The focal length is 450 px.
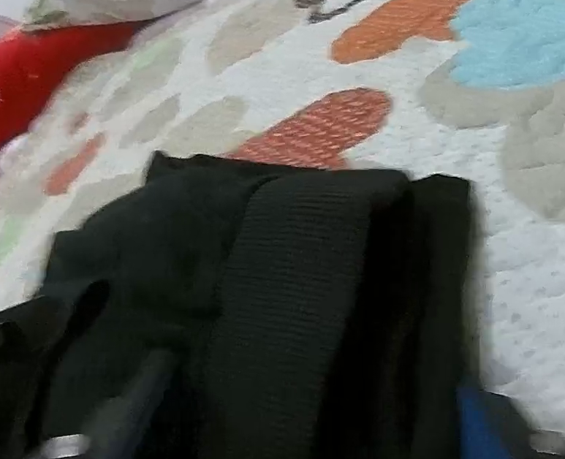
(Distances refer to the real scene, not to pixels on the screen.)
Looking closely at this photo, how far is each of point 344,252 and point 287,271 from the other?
0.014m

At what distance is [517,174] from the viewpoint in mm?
135

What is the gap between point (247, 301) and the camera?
0.354 ft

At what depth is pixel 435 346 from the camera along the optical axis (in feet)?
0.352

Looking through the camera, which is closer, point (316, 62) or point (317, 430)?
point (317, 430)

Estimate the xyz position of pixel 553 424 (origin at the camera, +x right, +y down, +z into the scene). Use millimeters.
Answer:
(63, 45, 84)

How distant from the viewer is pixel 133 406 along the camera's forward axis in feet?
0.288

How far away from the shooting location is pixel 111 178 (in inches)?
13.02

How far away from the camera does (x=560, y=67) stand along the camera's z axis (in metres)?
0.151

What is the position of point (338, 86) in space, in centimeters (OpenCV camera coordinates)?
(2.9, -7.6, 22.9)

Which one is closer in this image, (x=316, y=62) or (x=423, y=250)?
(x=423, y=250)

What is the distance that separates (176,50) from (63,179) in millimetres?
184

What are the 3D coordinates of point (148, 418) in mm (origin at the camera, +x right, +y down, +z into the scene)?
(-29, 40, 86)

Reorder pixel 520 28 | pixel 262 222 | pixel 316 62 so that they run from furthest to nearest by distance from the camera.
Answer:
1. pixel 316 62
2. pixel 520 28
3. pixel 262 222

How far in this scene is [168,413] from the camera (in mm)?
96

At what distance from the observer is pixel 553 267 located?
0.109 m

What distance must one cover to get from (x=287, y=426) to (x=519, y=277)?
75 mm

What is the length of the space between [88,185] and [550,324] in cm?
34.6

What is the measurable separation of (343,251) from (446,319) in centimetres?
3.5

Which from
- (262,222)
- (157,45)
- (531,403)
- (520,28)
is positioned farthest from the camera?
(157,45)

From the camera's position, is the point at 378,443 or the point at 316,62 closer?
the point at 378,443

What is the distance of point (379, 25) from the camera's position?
24.9cm
